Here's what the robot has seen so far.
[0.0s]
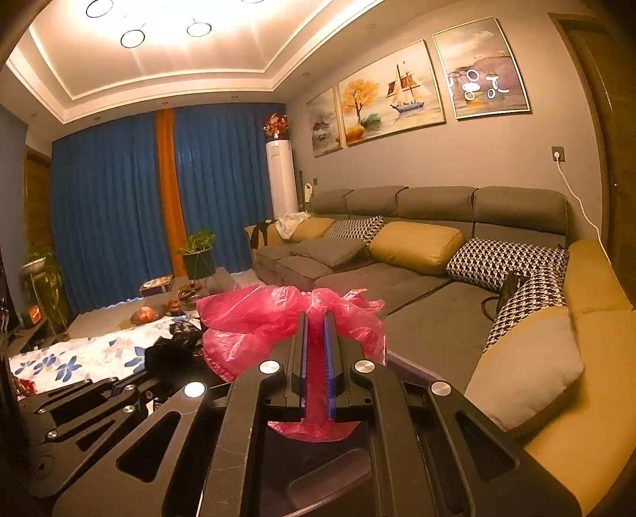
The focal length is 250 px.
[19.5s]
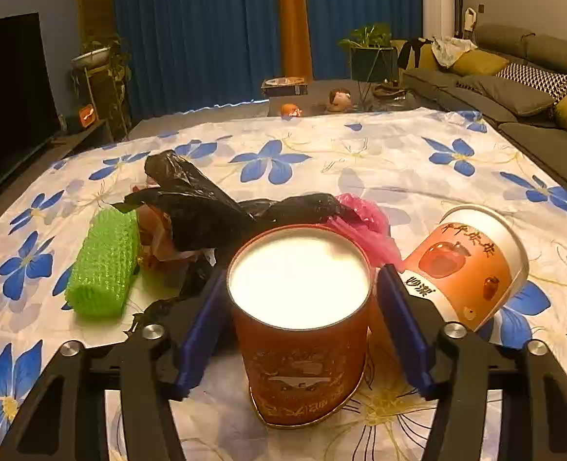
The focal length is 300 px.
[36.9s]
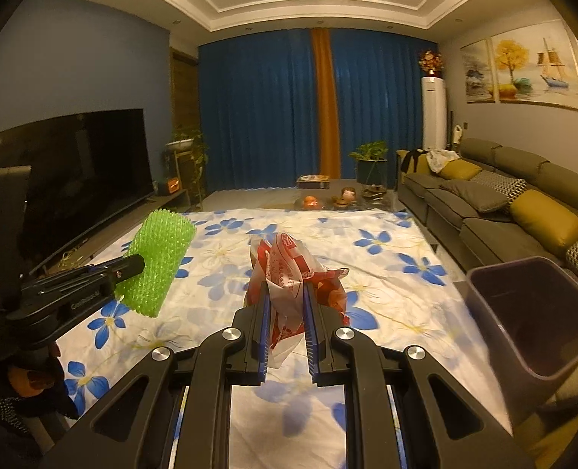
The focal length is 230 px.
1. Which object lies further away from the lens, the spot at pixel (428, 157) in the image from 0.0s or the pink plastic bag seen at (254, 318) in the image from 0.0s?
The spot at pixel (428, 157) in the image from 0.0s is more distant.
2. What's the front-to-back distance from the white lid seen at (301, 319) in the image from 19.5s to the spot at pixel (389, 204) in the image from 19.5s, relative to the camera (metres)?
It's 0.17 m farther away.
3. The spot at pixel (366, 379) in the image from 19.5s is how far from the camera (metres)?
Roughly 0.14 m from the viewpoint.
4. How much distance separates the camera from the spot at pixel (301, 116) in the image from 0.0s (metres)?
That's 2.92 m.
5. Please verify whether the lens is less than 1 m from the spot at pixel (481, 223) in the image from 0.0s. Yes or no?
No.
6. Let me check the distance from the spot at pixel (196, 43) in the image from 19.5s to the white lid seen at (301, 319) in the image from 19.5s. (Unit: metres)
About 3.10 m.
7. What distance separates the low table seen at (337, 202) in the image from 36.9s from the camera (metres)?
Maybe 1.30 m.
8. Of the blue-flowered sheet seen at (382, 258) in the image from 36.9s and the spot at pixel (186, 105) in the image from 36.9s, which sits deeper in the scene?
the spot at pixel (186, 105) in the image from 36.9s
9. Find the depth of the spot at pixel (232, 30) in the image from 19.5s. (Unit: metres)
I'd say 2.40 m.
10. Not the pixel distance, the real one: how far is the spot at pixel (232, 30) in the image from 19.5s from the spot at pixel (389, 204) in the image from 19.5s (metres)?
I get 2.91 m.
